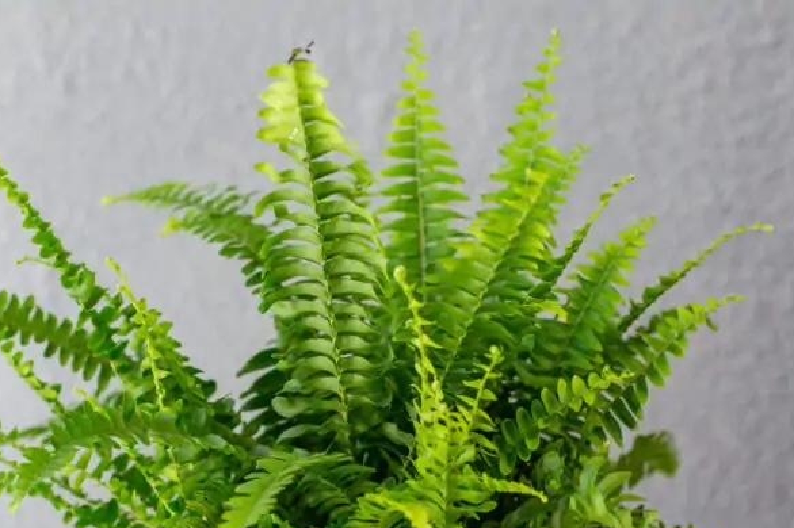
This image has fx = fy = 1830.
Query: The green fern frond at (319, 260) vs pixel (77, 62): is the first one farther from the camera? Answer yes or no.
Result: No
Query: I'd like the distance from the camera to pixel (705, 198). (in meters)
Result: It's about 1.178 m away.
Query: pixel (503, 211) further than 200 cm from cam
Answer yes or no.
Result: No
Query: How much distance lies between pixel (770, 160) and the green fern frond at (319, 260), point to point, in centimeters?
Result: I'd say 45.1 cm.
